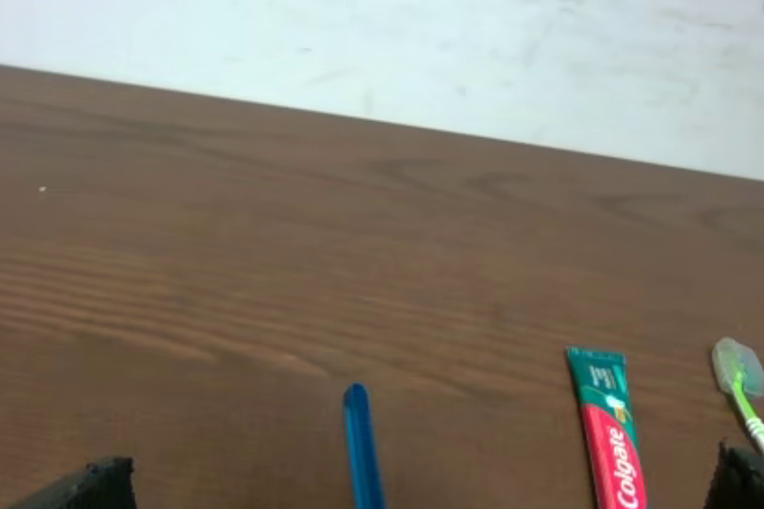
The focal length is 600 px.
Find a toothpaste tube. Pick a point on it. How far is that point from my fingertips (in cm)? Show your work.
Where the fingertips would meet: at (405, 484), depth: about 9.5 cm
Toothpaste tube: at (615, 474), depth: about 27.8 cm
Forward = object depth - fingertip depth = 27.8 - 9.5 = 18.3 cm
Right of the fingertips: about 9.5 cm
Down from the fingertips: about 6.1 cm
Straight-line distance = sqrt(forward^2 + right^2 + down^2) = sqrt(18.3^2 + 9.5^2 + 6.1^2) = 21.5 cm
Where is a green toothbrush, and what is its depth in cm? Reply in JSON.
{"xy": [750, 406], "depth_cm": 33.2}
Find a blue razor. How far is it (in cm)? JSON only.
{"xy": [359, 474], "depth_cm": 27.3}
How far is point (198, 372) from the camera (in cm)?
31.1
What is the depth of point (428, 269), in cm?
41.2
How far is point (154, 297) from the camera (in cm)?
35.3
